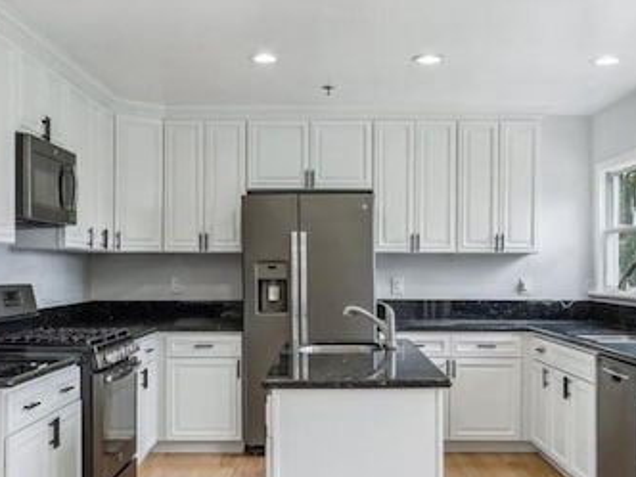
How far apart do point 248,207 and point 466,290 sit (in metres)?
1.84

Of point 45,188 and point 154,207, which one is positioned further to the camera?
point 154,207

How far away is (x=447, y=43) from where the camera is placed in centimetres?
379

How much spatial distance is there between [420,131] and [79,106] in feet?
7.60

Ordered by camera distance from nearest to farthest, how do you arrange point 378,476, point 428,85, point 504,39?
point 378,476 → point 504,39 → point 428,85

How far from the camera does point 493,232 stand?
5.29m

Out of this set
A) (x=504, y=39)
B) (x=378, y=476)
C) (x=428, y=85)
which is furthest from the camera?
(x=428, y=85)

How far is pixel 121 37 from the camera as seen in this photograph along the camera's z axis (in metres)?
3.79

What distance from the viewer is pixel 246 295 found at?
4.90 metres

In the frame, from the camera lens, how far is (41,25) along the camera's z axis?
142 inches

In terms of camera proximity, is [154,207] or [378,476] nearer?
[378,476]

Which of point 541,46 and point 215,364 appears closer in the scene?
point 541,46

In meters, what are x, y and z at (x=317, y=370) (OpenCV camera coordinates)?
(0.00, 0.50, 2.72)

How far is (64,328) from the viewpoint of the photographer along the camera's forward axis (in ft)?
14.9

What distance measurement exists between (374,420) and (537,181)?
3262 mm

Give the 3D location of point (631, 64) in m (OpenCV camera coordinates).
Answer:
(1.77, -0.98, 4.15)

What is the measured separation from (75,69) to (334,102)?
5.63ft

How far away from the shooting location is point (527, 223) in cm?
530

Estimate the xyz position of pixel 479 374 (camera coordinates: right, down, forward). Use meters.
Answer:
(1.10, 0.93, 4.91)

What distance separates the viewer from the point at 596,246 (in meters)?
5.41

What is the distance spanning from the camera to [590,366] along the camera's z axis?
3846 mm

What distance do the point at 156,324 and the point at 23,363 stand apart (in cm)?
218

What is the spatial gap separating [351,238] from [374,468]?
2.48 meters
